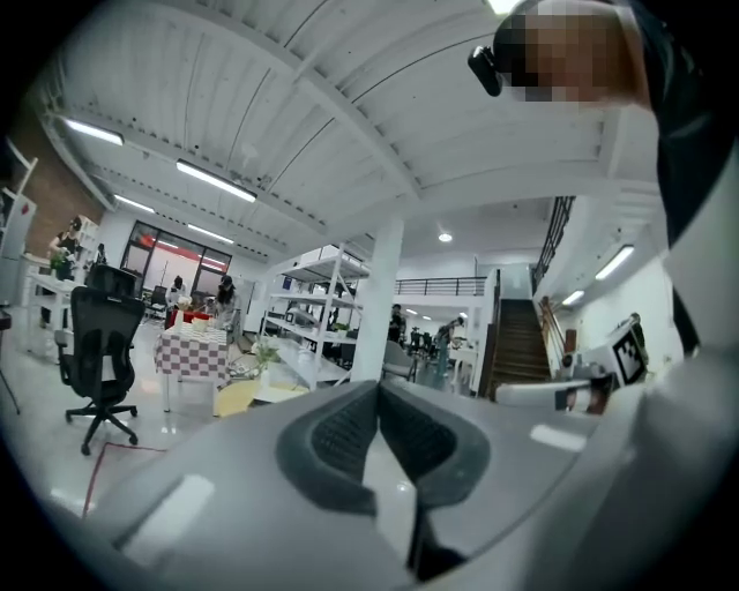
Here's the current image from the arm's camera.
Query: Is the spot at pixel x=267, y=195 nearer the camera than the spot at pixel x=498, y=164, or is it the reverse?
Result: the spot at pixel x=498, y=164
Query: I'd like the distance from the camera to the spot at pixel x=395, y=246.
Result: 2.08 meters
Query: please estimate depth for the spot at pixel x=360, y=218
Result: 2.52 meters
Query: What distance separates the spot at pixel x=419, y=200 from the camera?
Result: 1.83 meters
